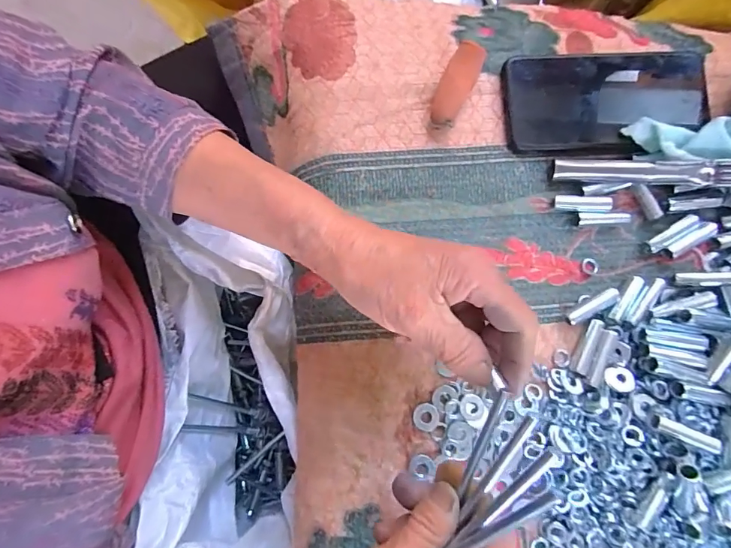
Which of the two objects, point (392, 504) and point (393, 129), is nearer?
point (392, 504)

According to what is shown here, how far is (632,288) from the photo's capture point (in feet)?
1.051

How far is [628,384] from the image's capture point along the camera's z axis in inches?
12.19

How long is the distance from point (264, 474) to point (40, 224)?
0.381 metres

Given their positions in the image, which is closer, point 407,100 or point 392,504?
point 392,504

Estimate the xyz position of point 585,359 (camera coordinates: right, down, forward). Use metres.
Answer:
(0.163, 0.063, 0.315)

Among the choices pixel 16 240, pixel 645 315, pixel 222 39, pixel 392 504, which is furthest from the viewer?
pixel 222 39

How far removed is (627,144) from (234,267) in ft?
1.075

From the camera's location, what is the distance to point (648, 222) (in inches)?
13.24

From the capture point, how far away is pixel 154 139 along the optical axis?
244mm

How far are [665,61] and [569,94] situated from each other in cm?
8.0

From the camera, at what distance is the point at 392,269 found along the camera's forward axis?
218 millimetres

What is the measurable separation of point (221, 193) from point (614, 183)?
11.37 inches

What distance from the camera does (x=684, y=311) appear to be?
30.7 cm

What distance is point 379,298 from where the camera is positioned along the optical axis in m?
0.219

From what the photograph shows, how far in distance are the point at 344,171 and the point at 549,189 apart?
0.161 metres

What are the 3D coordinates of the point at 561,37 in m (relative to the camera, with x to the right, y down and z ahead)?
(0.166, -0.200, 0.351)

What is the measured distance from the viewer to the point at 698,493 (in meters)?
0.285

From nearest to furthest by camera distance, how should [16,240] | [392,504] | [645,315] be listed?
[16,240], [392,504], [645,315]

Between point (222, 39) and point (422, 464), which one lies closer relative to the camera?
point (422, 464)

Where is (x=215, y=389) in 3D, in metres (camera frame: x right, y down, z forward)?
(-0.149, 0.114, 0.421)

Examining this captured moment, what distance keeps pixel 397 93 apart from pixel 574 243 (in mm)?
181

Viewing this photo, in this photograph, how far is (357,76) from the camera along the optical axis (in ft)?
1.068
